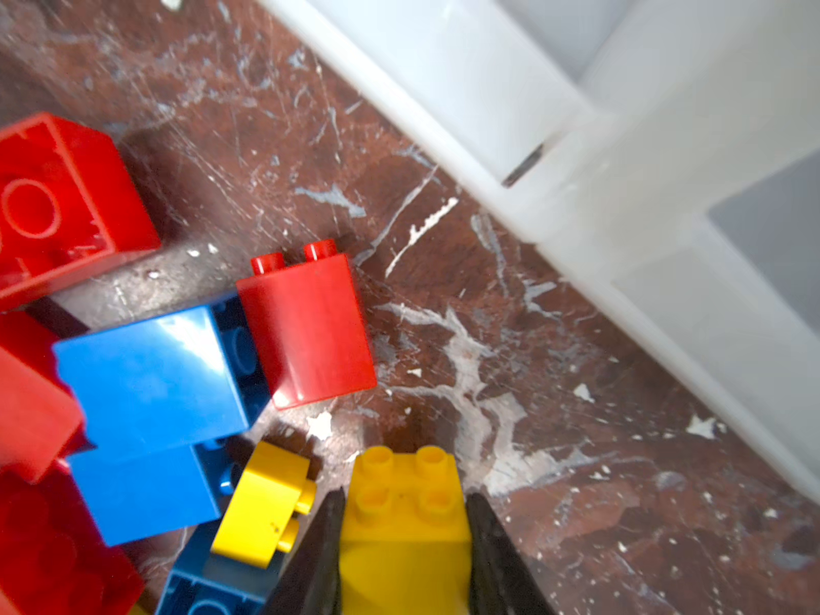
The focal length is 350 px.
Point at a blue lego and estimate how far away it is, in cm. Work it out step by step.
Pixel: (165, 381)
Opposite edges: (147, 320), (181, 446)
Size in pixels = √((181 - 147)² + (446 - 320)²) = 131 px
Real size ≈ 3.2 cm
Depth = focal length · real size / size in pixels = 350 · 3.2 / 131 = 8.5 cm
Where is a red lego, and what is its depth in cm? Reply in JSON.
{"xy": [32, 208], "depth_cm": 8.8}
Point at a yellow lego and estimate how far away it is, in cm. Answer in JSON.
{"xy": [275, 490], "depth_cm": 11.1}
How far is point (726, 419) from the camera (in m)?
0.10
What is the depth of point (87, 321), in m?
0.11
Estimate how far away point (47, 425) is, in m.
0.10
